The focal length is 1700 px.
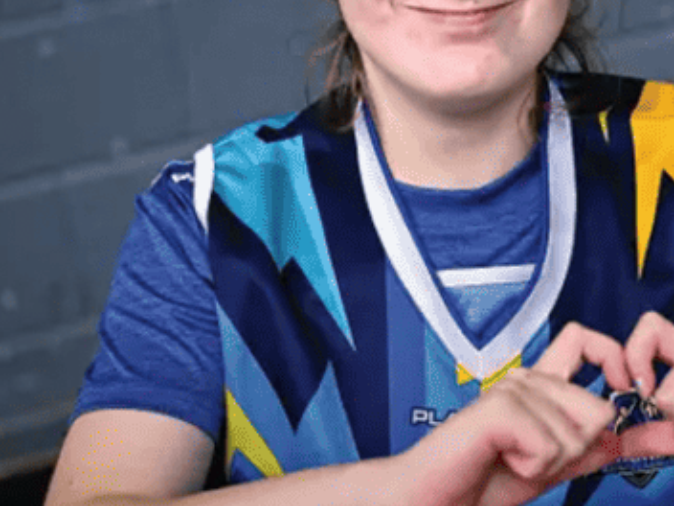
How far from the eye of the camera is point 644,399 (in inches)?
45.0

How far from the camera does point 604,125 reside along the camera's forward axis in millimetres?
1224

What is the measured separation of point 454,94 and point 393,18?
7 centimetres

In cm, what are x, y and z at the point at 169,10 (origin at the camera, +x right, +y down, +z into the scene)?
(-22, -32, 229)

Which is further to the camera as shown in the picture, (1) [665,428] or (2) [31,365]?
(2) [31,365]

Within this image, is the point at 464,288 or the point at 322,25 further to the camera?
the point at 322,25

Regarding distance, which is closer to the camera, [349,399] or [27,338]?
[349,399]

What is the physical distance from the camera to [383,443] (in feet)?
3.91

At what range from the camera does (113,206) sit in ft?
7.89

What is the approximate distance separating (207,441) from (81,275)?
50.5 inches

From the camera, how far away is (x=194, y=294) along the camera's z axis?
1206mm

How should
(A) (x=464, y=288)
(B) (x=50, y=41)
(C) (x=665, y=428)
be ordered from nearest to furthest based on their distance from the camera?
(C) (x=665, y=428)
(A) (x=464, y=288)
(B) (x=50, y=41)

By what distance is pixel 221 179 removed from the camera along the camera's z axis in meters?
1.22

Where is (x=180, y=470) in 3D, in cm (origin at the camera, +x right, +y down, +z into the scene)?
(-10, 15, 118)

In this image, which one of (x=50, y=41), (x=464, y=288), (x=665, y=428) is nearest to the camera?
(x=665, y=428)

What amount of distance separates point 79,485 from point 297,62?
1276 mm

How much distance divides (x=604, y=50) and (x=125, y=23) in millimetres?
670

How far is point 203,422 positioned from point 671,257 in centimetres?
34

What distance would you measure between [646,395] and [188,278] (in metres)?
0.35

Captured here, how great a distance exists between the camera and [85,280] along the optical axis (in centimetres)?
245

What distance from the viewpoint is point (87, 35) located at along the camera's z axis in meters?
2.29

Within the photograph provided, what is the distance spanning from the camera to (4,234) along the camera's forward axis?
7.87 feet

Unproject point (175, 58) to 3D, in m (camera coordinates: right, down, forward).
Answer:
(-0.22, -0.26, 2.32)
